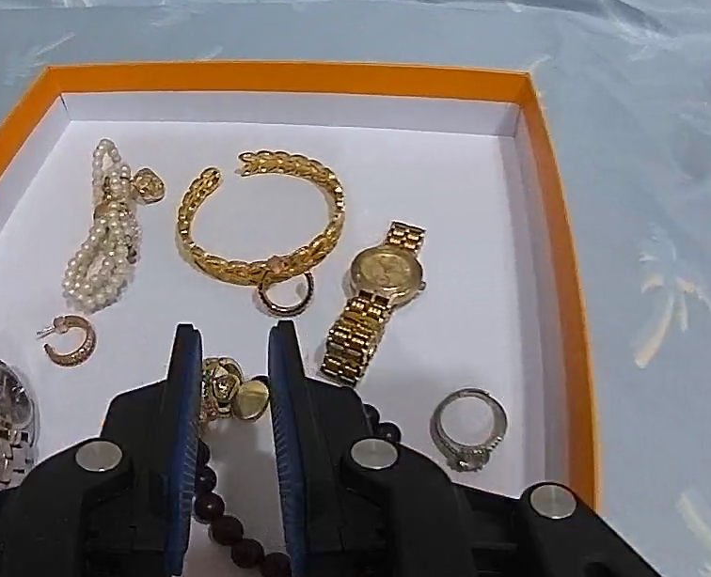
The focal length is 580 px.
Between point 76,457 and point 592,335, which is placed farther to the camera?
point 592,335

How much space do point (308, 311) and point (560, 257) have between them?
0.079 metres

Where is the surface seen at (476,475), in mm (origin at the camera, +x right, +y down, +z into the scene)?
(35, 52, 153)

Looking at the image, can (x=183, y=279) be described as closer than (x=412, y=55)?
Yes

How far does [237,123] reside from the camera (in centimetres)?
23.4

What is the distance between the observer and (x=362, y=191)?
212 mm

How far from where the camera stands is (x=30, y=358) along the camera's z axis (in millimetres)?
169

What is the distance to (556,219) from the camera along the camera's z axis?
0.571 feet

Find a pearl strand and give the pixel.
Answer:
(105,241)

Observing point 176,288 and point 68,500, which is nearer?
point 68,500

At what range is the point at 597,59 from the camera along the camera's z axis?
260mm

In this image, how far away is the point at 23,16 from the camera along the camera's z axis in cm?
30.5

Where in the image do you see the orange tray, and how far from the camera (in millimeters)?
(546, 171), 186 millimeters

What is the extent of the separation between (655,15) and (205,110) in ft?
0.815

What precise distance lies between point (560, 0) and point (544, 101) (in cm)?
8.2

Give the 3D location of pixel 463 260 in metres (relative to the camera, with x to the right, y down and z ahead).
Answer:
(0.036, -0.009, 0.194)

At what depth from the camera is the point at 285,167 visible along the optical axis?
216 millimetres

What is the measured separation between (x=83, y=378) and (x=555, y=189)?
159mm

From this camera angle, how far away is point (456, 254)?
19.6 centimetres
